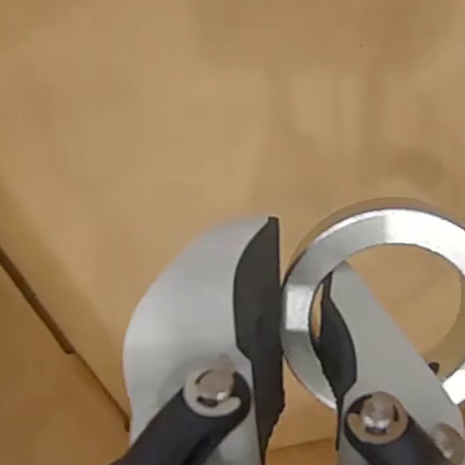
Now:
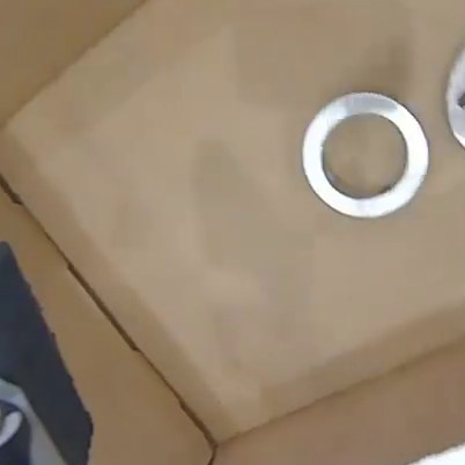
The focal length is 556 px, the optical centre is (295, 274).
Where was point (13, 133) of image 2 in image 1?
out of view
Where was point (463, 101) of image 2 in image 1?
out of view
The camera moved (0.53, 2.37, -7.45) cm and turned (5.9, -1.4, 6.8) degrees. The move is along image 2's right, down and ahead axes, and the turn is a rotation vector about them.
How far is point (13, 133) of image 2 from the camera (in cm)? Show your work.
In image 1: out of view, so can't triangulate
Depth by eye: about 25.7 cm
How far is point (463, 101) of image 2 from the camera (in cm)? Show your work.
In image 1: out of view, so can't triangulate
Depth by eye: about 21.5 cm
